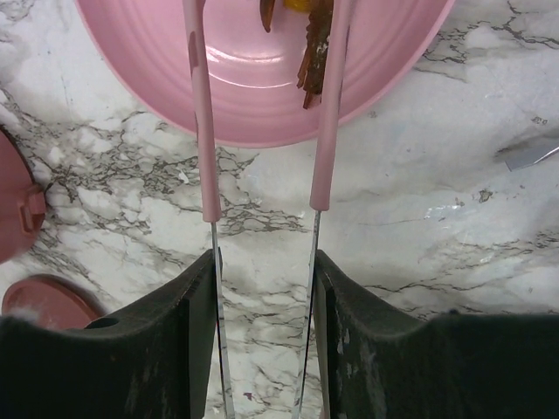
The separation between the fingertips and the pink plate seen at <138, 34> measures 0.16 m.
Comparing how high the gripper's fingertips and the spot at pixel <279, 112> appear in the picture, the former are lower.
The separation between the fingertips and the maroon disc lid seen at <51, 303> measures 0.28 m.
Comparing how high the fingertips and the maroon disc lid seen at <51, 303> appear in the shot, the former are higher.
